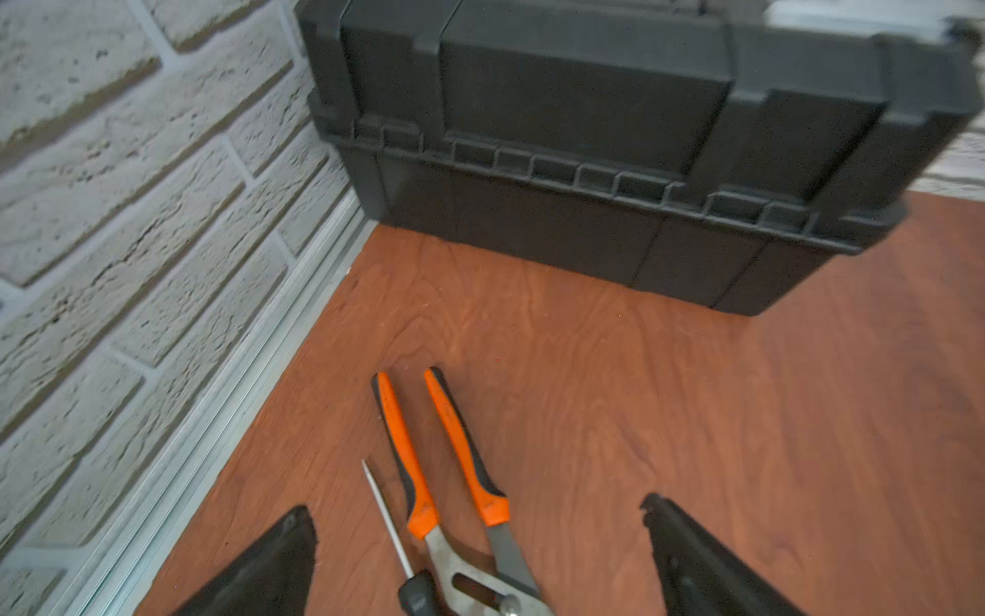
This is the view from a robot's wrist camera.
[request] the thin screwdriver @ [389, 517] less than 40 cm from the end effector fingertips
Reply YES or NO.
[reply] YES
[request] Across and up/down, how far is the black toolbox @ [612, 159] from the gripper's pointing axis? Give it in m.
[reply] right by 0.085 m, up by 0.072 m
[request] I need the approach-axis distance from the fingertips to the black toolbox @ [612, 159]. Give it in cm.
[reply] approx. 18.8 cm
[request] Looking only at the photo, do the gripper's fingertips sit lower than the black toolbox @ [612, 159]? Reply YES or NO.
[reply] YES
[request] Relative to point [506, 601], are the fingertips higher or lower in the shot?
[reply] higher
